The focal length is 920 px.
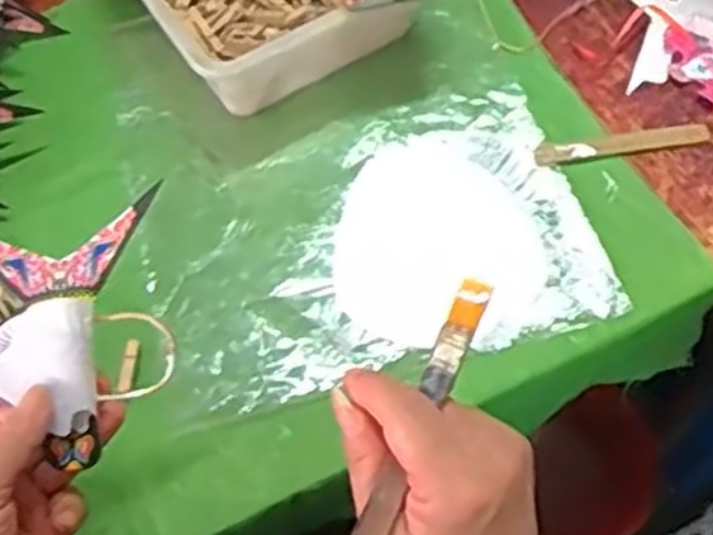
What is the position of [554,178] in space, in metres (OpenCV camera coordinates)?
(0.136, -0.061, 0.638)

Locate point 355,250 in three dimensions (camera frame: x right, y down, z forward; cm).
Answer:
(-0.1, -1.1, 61.4)

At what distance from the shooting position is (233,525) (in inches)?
20.96

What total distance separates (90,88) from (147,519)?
1.082ft

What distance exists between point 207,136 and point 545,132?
241 millimetres

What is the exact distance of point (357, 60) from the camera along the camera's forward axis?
27.24 inches

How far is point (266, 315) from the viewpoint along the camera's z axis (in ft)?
1.934

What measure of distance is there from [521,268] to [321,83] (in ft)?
0.686

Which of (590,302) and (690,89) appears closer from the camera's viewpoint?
(590,302)

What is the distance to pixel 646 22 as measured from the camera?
703 mm

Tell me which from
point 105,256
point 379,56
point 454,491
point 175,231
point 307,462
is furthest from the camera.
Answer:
point 379,56

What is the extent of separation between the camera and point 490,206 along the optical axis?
62.9 cm

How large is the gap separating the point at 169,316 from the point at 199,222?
0.070 meters

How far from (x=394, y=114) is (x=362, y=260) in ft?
0.404

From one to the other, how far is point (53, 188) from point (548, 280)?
34.8cm

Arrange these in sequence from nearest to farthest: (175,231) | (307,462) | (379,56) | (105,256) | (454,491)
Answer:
(454,491)
(105,256)
(307,462)
(175,231)
(379,56)

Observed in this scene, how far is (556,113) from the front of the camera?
2.183 ft

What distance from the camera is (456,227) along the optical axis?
620 mm

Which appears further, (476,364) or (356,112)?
(356,112)

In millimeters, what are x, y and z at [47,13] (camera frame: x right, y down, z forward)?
(-246, -202, 727)

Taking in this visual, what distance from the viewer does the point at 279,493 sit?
1.758ft

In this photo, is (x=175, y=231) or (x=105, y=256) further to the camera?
(x=175, y=231)

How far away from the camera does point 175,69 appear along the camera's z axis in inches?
26.90
